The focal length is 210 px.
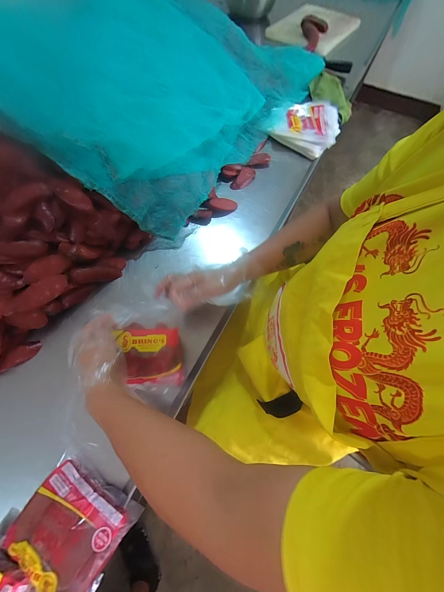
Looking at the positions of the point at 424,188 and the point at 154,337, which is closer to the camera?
the point at 424,188

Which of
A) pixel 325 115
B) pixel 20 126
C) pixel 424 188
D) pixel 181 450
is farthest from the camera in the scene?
pixel 325 115

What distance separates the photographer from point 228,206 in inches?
21.81

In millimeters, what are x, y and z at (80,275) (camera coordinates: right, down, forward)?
(-274, -39, 414)

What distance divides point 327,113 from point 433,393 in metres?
0.914

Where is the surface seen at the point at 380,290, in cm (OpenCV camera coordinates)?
(14.1, -0.5, 19.1)

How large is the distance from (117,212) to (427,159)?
0.466m

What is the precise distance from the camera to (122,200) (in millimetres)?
428

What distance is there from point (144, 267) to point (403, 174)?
44.5 centimetres

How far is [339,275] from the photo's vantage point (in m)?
0.220

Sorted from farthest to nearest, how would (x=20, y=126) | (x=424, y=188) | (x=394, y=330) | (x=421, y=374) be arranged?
(x=20, y=126), (x=424, y=188), (x=394, y=330), (x=421, y=374)

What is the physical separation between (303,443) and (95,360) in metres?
0.366

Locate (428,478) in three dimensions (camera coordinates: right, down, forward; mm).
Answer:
(127, 113, 132)

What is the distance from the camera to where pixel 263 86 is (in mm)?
736

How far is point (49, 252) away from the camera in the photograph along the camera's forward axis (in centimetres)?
39.5

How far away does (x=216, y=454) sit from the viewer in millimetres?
229

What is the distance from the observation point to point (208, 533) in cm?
17.4

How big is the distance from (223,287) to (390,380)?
0.241 m

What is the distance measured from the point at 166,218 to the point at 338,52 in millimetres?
1373

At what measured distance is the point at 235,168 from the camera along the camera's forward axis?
600 millimetres

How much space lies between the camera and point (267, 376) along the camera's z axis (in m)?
0.384

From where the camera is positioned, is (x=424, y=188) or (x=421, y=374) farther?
(x=424, y=188)

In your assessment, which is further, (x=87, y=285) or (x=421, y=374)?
(x=87, y=285)
